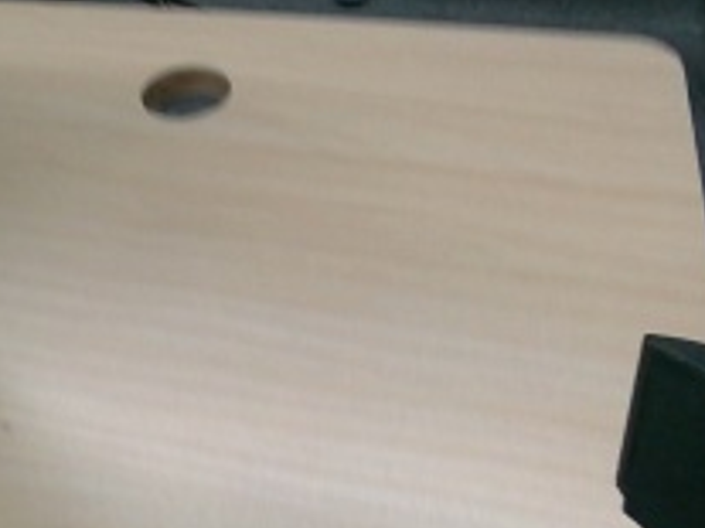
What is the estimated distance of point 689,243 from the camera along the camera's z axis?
13.19 inches

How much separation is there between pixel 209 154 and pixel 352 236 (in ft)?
0.295

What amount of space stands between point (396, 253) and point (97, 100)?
19.4cm

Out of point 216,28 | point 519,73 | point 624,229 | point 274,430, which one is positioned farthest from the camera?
point 216,28

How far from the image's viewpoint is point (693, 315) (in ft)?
1.013

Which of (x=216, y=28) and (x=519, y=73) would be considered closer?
(x=519, y=73)

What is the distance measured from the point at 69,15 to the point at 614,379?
379mm

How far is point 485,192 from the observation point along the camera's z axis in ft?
1.159

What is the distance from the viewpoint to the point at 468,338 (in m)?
0.296

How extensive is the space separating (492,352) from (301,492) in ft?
0.303

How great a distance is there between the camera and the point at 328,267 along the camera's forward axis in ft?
1.045

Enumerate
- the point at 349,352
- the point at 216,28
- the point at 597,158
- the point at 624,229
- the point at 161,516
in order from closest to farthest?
1. the point at 161,516
2. the point at 349,352
3. the point at 624,229
4. the point at 597,158
5. the point at 216,28

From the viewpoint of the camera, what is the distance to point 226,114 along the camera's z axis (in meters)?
0.390

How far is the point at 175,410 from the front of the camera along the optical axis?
266 mm

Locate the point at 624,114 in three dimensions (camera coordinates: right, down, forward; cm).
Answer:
(12.8, -7.2, 39.4)

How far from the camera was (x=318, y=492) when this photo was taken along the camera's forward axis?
0.249 m

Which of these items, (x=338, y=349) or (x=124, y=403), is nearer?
(x=124, y=403)

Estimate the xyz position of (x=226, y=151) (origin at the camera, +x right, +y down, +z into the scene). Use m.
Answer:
(-0.063, -0.056, 0.368)

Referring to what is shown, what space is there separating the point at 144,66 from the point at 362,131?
5.40 inches

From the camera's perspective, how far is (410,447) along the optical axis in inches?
10.33

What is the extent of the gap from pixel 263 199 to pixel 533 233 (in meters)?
0.118

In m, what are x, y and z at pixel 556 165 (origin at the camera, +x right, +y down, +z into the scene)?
(0.091, -0.045, 0.367)

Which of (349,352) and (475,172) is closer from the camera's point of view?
(349,352)
